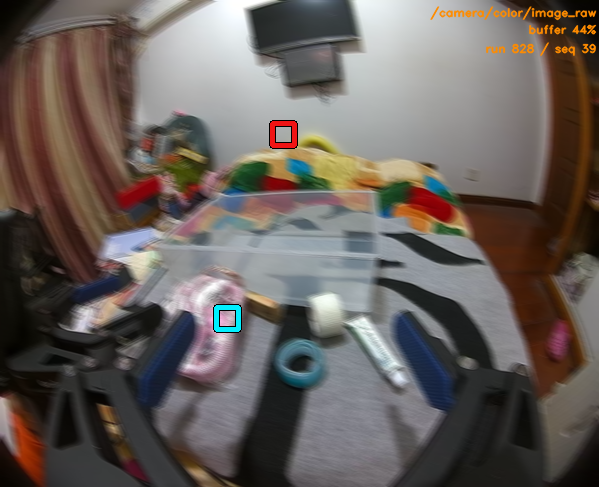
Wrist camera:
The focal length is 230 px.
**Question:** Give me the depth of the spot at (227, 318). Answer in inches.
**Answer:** 8.1

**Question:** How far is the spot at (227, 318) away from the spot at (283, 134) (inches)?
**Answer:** 67.7

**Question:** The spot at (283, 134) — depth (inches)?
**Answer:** 64.5

